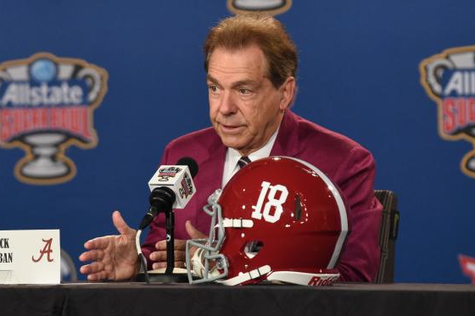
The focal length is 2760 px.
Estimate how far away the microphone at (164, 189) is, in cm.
511.0
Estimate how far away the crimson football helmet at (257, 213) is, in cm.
498.8
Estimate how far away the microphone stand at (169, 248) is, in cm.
513.5
